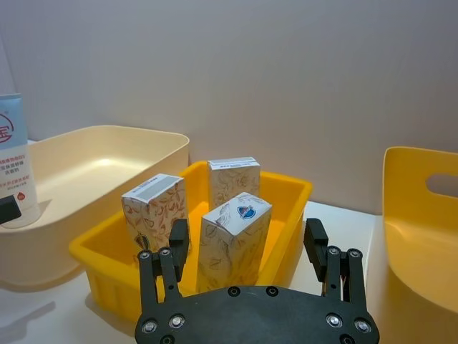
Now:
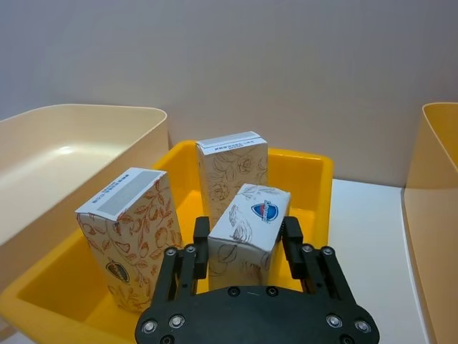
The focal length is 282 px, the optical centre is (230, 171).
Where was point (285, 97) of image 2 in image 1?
[283, 134]
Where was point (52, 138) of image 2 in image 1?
[96, 151]
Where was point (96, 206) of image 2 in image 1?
[135, 194]
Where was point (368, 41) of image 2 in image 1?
[348, 96]
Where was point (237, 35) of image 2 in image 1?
[249, 84]
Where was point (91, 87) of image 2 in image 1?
[132, 113]
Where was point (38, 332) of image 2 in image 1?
[94, 263]
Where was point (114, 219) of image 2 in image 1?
[147, 202]
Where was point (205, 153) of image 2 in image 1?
[212, 168]
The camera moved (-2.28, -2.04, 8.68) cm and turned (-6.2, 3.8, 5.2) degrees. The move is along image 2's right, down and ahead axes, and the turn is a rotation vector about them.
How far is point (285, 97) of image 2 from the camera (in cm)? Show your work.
Match in image 1: (283, 134)
Lens distortion: small
Corrected for the turn = (283, 134) rotated by (6.2, -3.8, -5.2) degrees = (260, 99)
Disparity in x = 260 - 285 = -25 px
Pixels from centre = 260 - 230 = 30 px
Depth = (focal length * move right - pixels from centre * move ahead) / disparity = (282 * (-2.28) - 30 * 8.68) / (-25) = (-642.96 - 260.4) / (-25) = -903.36 / (-25) = 36.1 cm
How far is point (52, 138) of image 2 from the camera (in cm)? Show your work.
Match in image 1: (96, 151)
Lens distortion: small
Corrected for the turn = (96, 151) rotated by (6.2, -3.8, -5.2) degrees = (68, 133)
Disparity in x = 68 - 52 = 16 px
Pixels from centre = 68 - 230 = -162 px
Depth = (focal length * move right - pixels from centre * move ahead) / disparity = (282 * (-2.28) - (-162) * 8.68) / 16 = (-642.96 - (-1406.16)) / 16 = 763.2 / 16 = 47.7 cm
